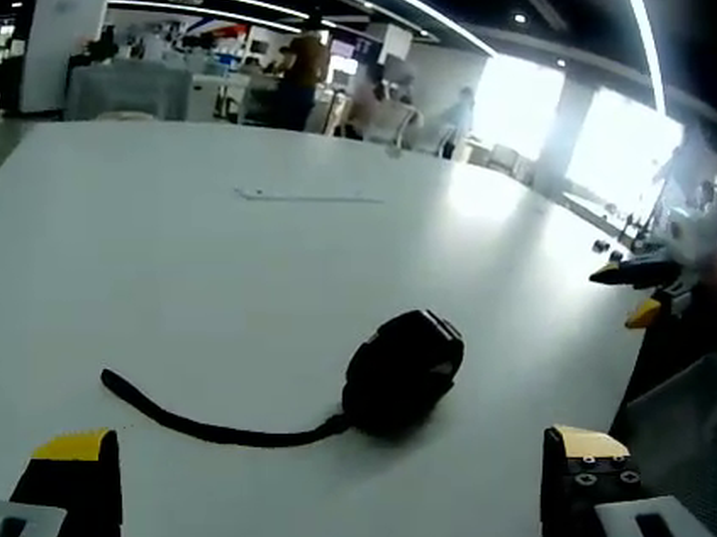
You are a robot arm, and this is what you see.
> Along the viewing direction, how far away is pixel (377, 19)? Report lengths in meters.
5.530
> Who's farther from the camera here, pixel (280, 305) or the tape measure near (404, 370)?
pixel (280, 305)
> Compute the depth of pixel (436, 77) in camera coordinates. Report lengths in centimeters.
579.6
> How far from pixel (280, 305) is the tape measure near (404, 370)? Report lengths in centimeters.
16.6
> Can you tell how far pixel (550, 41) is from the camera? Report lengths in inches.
163.7
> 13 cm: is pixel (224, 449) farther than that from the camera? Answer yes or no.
Yes
